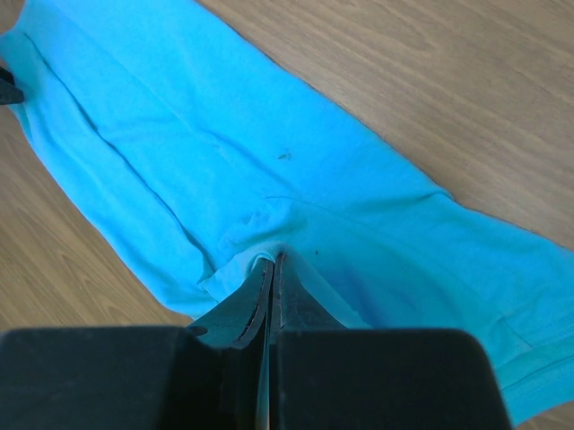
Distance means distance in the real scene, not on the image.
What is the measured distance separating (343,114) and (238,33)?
0.119m

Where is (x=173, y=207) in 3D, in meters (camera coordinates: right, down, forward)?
(-0.111, -0.010, 0.340)

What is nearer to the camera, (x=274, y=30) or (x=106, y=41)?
(x=274, y=30)

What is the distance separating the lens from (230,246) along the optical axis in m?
0.310

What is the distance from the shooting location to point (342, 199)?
26.8 cm

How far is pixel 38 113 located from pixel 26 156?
0.062 meters

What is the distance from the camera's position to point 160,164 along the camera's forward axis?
342mm

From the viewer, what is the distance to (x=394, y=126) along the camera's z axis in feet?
0.834

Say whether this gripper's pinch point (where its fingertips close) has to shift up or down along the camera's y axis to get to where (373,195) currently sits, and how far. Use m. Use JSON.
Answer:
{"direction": "up", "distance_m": 0.035}

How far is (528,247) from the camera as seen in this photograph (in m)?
0.223

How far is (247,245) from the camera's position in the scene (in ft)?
0.997

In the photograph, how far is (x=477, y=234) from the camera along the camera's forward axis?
23.2cm

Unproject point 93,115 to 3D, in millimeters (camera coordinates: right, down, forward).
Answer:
(-207, -109, 373)

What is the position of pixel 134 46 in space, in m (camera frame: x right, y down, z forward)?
(-0.149, -0.166, 0.340)

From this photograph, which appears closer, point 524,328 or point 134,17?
point 524,328

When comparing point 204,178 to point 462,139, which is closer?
point 462,139

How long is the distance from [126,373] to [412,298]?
24.8cm

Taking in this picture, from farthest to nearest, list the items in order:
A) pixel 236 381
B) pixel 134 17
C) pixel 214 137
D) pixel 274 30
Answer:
pixel 134 17 → pixel 214 137 → pixel 274 30 → pixel 236 381

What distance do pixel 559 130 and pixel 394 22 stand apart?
129 millimetres

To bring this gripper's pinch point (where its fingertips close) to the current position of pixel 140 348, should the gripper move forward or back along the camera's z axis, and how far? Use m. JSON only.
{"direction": "back", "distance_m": 0.116}

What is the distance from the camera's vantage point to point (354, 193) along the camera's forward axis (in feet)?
0.864

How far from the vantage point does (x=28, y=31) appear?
1.330 feet

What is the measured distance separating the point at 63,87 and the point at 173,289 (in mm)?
258

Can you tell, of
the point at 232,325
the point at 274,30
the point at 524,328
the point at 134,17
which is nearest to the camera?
the point at 232,325

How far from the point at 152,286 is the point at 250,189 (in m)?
0.146

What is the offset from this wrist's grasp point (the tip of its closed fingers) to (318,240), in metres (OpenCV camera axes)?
(0.029, -0.001, 0.131)

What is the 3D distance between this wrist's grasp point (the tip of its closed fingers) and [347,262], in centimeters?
13.3
